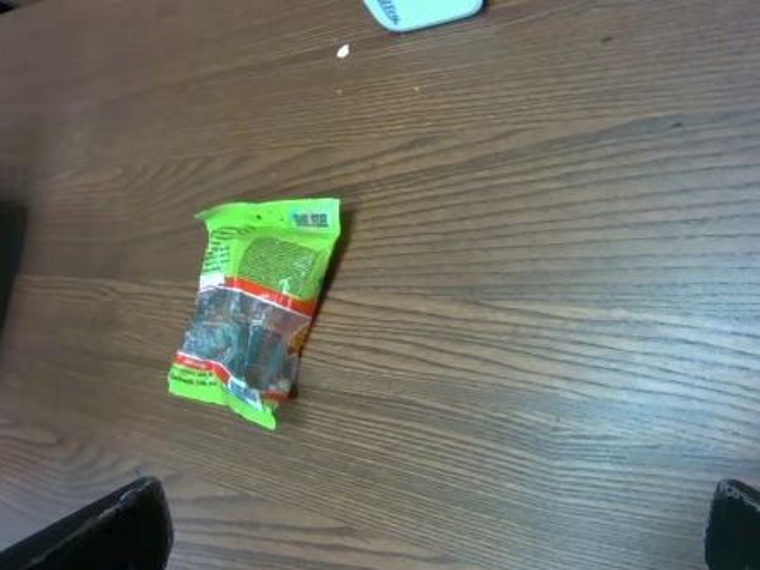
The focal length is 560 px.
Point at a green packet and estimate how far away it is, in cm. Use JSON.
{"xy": [271, 238], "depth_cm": 42.5}
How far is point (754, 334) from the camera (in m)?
0.294
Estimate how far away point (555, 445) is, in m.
0.330
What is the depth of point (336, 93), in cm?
46.5
